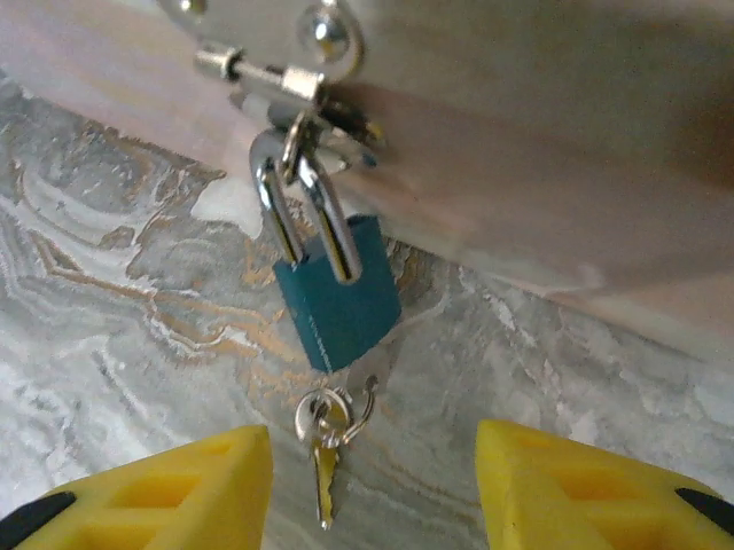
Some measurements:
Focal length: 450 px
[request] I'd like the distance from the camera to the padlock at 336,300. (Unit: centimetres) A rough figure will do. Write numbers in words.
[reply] nine centimetres
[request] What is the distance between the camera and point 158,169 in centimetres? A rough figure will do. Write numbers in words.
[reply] thirteen centimetres
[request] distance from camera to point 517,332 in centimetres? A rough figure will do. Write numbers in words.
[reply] eleven centimetres
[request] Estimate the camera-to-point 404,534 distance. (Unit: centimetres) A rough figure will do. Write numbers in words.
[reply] ten centimetres
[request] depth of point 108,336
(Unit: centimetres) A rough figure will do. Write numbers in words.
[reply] twelve centimetres
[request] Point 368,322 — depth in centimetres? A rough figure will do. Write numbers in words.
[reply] nine centimetres
